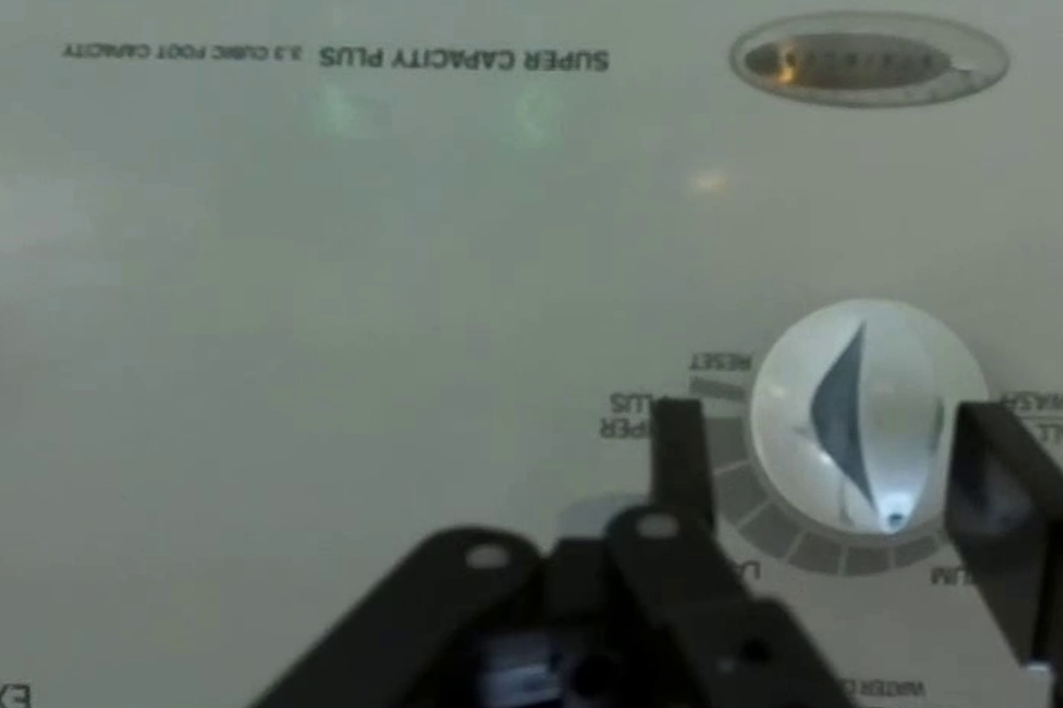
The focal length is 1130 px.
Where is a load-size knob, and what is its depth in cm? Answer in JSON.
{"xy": [868, 418], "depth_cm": 17.9}
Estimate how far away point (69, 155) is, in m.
0.201
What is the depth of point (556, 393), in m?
0.194
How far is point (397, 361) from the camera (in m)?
0.196
